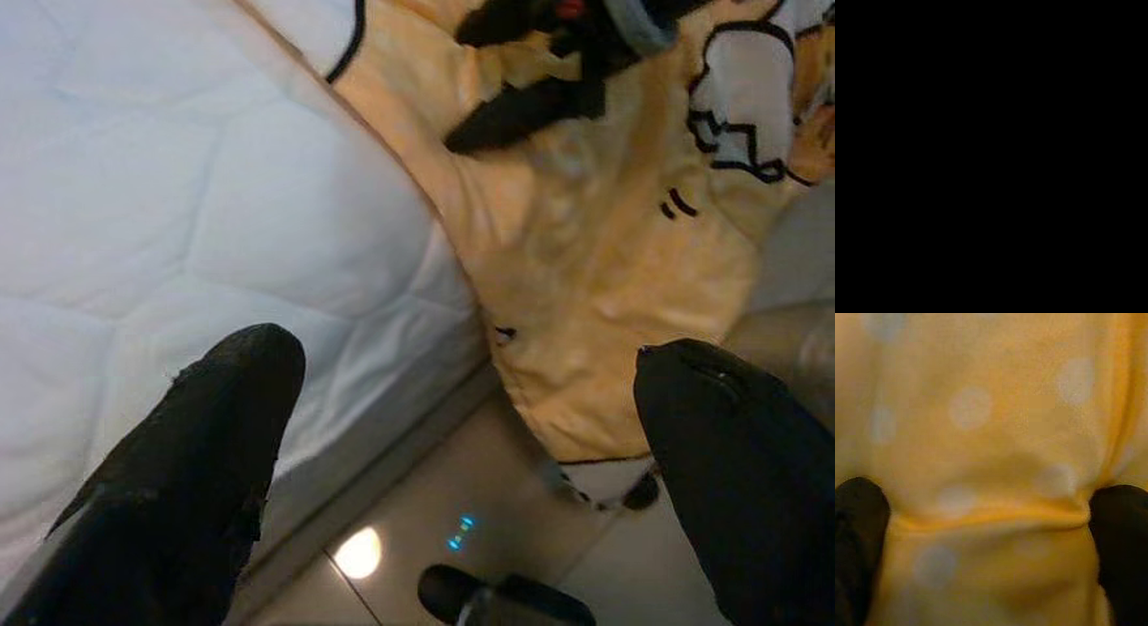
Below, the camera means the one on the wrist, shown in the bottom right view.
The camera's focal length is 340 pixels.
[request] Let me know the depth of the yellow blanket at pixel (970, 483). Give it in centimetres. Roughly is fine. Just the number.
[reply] 8
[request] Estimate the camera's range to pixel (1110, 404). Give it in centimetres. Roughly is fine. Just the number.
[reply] 8
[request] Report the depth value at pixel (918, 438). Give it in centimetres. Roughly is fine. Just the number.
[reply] 8
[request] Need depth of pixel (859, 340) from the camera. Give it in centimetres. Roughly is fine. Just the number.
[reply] 8
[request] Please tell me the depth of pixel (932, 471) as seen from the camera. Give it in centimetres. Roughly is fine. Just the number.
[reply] 8
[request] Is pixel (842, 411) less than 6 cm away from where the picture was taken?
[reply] No.
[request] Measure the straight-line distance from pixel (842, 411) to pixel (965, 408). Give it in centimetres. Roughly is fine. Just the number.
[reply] 3
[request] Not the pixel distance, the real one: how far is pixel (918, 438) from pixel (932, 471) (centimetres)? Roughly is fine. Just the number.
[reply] 1
